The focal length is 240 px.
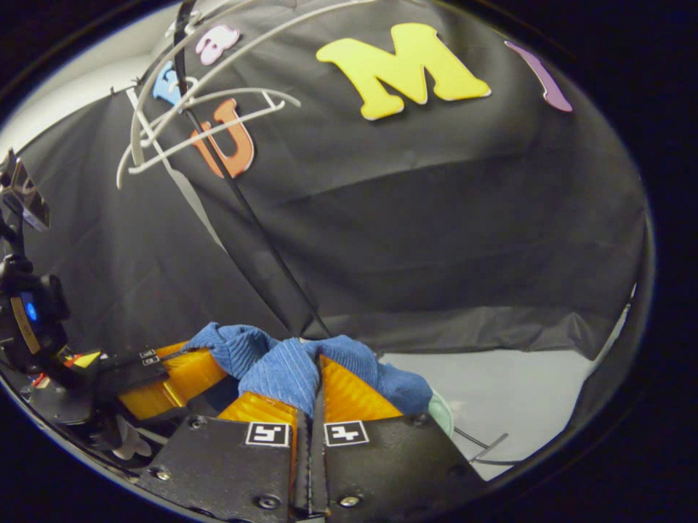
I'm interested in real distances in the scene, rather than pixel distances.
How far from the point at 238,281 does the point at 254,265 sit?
0.346ft

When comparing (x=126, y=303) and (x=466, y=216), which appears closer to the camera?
(x=466, y=216)

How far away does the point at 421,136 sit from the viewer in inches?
18.30

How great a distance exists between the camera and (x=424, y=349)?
0.864 metres

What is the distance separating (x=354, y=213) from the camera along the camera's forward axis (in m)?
0.659

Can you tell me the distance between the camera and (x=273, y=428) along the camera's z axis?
5.6 cm

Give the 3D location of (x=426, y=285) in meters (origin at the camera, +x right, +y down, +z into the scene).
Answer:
(0.263, 0.087, 0.748)

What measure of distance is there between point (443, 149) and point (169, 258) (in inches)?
40.73

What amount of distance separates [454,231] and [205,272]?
2.987 ft

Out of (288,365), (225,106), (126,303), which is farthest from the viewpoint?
(126,303)

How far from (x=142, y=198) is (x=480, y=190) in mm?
1141

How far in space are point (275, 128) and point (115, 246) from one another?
965 millimetres

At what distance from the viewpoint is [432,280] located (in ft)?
2.391

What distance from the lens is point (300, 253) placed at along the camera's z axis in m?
0.816

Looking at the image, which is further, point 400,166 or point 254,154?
point 254,154

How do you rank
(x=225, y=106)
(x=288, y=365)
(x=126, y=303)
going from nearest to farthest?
(x=288, y=365) → (x=225, y=106) → (x=126, y=303)

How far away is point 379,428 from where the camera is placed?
0.060 meters

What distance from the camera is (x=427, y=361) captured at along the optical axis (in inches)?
33.17

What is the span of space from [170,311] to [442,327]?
1226 millimetres

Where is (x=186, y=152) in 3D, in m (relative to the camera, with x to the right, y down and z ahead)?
(-0.609, -0.505, 0.649)

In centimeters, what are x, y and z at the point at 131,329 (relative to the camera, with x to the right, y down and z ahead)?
(-96.5, 35.4, 65.7)

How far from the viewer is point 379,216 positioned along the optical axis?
64.1 centimetres

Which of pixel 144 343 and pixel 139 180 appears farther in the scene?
pixel 144 343
